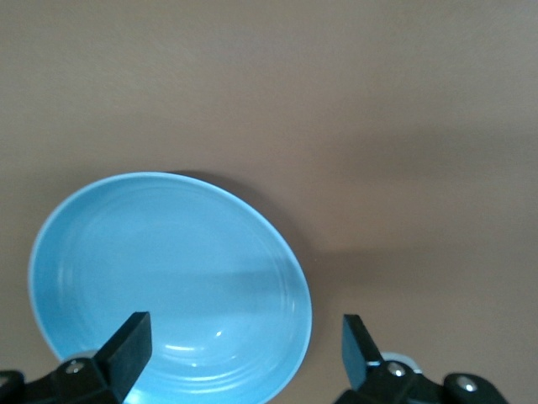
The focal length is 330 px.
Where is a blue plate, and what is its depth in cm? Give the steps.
Pixel: (166, 246)
Edge pixels: (29, 288), (307, 288)
Size in the image = 307 - 29 = 278 px
Real size ~ 19.3 cm
Depth = focal length * real size / size in the image = 330 * 19.3 / 278 = 22.9 cm
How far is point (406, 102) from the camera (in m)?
0.192
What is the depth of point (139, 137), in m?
0.212
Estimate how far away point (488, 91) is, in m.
0.186
